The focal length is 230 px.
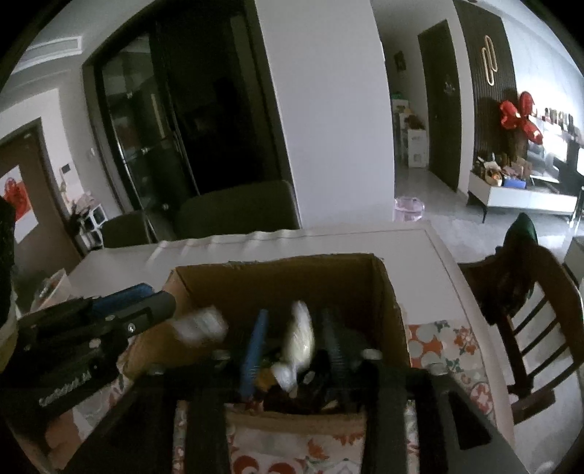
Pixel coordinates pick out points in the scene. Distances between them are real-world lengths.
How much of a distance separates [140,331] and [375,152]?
126.8cm

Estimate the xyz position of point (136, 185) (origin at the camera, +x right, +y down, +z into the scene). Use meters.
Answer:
(-1.347, -0.557, 1.502)

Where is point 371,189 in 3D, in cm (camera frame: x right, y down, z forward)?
(44.2, -36.1, 123.4)

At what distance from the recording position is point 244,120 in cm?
120.6

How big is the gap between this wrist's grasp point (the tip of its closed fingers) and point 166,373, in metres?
0.08

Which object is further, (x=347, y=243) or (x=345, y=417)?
(x=347, y=243)

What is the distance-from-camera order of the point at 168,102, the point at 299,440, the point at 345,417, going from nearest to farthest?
the point at 345,417 → the point at 299,440 → the point at 168,102

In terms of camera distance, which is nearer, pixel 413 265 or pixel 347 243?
pixel 413 265

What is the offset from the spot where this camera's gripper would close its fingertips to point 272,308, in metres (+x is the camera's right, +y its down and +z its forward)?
(-0.029, 0.031, 0.129)

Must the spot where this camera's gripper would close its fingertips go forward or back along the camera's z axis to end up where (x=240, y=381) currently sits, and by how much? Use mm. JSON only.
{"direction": "back", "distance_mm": 56}

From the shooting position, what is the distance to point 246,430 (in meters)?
0.21

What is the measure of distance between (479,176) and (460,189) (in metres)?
0.49

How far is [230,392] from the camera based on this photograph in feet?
0.22

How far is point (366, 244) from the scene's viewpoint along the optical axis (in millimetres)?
462

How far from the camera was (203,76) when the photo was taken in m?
1.01

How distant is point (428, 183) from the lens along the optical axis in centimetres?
238.0

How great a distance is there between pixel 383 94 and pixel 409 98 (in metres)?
2.74

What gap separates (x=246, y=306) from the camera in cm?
26.3

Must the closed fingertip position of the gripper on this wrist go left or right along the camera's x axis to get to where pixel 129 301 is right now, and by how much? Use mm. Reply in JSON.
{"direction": "left", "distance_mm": 123}

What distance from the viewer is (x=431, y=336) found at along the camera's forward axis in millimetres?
263

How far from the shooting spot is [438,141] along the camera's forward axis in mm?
2244

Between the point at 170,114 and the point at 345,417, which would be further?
the point at 170,114

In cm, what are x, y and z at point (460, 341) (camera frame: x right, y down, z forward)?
(23.5, 13.0, 23.9)

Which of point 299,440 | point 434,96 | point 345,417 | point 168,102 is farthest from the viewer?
point 434,96

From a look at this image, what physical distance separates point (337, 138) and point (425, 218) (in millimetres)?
1240

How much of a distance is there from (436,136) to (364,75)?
216.1 centimetres

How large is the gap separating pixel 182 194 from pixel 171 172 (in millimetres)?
201
